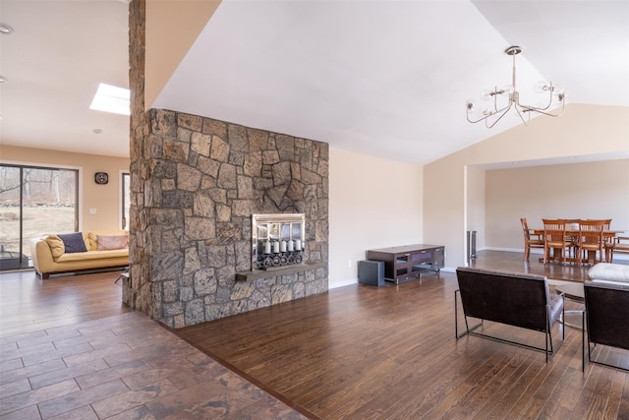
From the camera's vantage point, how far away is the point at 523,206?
9.59 meters

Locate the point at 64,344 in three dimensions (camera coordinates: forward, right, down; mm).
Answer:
(3043, -2296, 1236)

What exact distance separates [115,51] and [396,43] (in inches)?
141

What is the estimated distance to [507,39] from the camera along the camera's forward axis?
3.54m

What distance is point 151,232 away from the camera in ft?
12.0

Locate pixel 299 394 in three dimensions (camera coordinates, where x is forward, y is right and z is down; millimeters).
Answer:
(2412, -111, 1344)

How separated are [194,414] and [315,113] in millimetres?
3633

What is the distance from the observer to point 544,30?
325 cm

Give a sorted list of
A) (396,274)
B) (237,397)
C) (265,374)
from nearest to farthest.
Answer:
(237,397) < (265,374) < (396,274)

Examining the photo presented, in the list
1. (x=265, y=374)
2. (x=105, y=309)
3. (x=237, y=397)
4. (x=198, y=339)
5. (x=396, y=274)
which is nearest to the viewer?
(x=237, y=397)

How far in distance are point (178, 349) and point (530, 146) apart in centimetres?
679

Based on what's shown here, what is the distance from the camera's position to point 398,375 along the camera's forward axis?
2.71 m

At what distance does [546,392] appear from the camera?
2457 millimetres

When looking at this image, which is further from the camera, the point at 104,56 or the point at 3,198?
the point at 3,198

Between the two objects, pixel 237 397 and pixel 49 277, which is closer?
pixel 237 397

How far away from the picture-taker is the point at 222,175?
421 cm

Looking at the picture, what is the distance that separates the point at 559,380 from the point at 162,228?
3960 mm

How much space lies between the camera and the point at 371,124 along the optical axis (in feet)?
16.9

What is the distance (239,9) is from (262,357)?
2950 millimetres

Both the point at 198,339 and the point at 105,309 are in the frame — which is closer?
the point at 198,339

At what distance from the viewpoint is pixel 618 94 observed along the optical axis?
4.92 m

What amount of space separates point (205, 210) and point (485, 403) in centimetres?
333

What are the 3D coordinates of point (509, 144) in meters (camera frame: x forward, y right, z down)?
(6.60, 3.88, -1.31)
